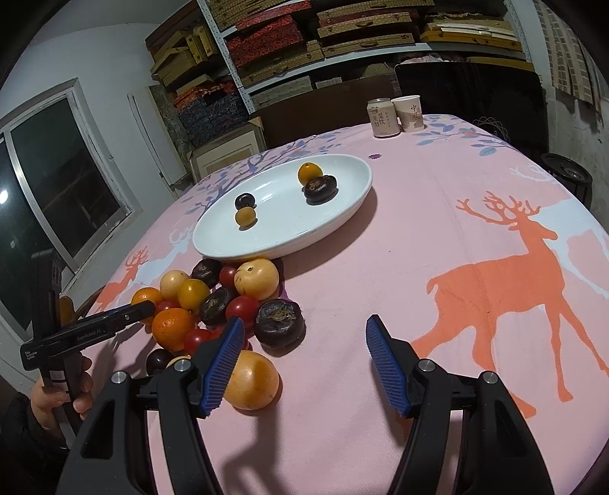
**Question:** Is the spot at pixel (289, 276) or is the spot at pixel (284, 165) the farther one from the camera?
**Answer:** the spot at pixel (284, 165)

**Question:** So which is further, the spot at pixel (299, 87) or the spot at pixel (112, 278)?
**Answer:** the spot at pixel (299, 87)

**Question:** I need to know: is the spot at pixel (456, 248) over 80 mm from the camera?
**Answer:** yes

